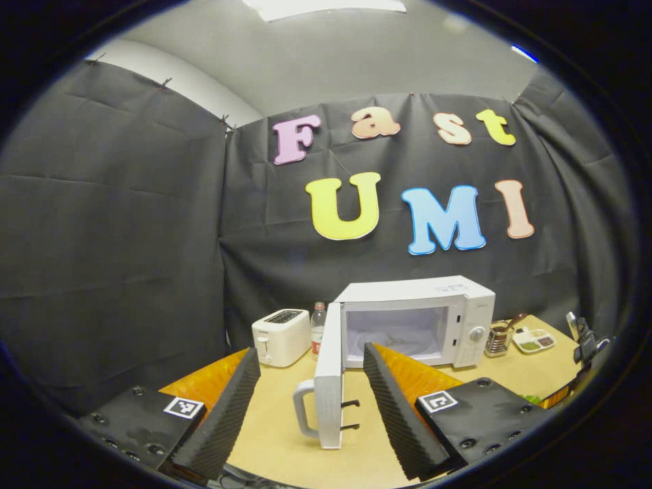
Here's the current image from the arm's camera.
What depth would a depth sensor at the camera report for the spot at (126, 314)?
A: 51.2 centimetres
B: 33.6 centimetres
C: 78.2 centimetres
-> A
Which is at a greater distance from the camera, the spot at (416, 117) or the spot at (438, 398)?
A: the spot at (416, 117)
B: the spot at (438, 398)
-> A
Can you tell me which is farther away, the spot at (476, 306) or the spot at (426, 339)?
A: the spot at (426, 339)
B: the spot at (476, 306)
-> A
